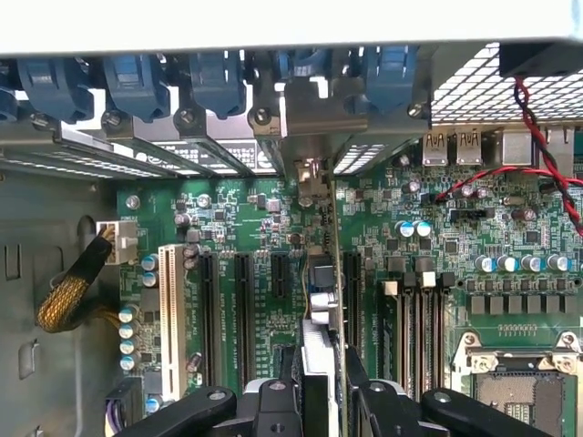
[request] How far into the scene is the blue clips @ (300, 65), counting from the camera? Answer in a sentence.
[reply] The blue clips @ (300, 65) is at a depth of 8.7 cm.
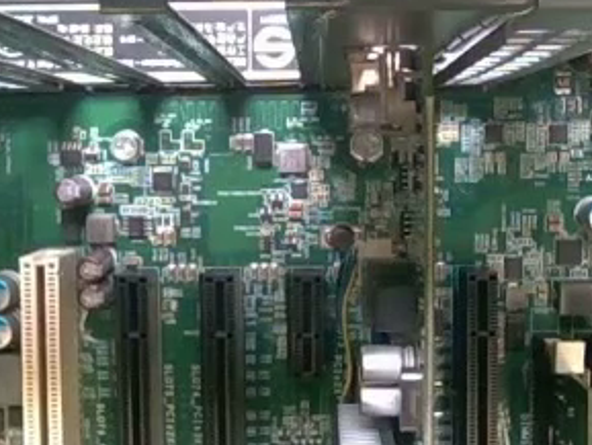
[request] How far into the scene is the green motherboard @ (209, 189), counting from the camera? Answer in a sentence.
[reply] The green motherboard @ (209, 189) is at a depth of 19.9 cm.
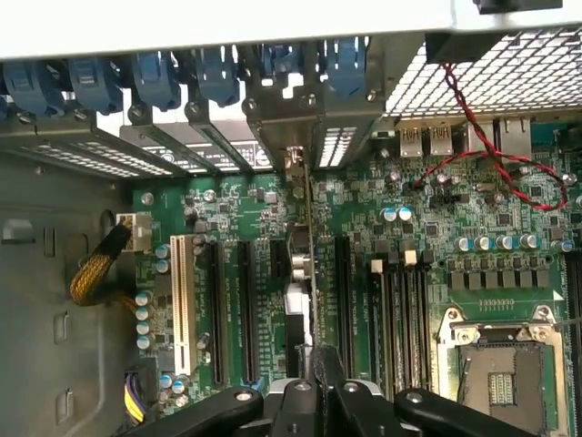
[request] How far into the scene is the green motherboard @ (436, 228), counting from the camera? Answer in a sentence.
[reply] The green motherboard @ (436, 228) is at a depth of 22.8 cm.
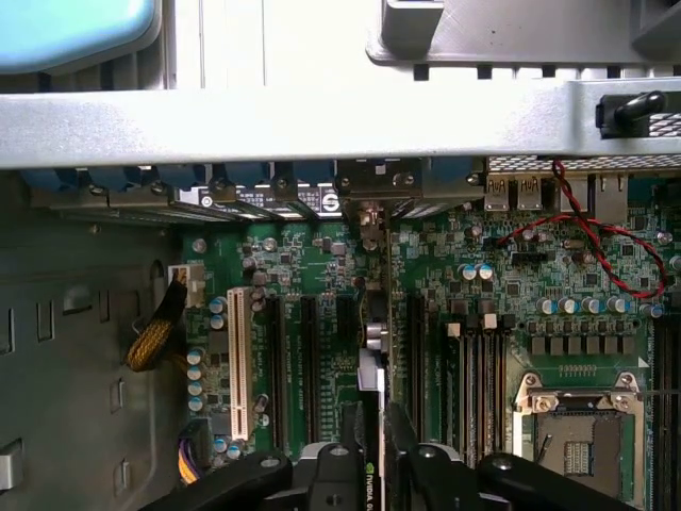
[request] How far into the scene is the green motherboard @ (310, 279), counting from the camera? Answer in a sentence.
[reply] The green motherboard @ (310, 279) is at a depth of 24.8 cm.
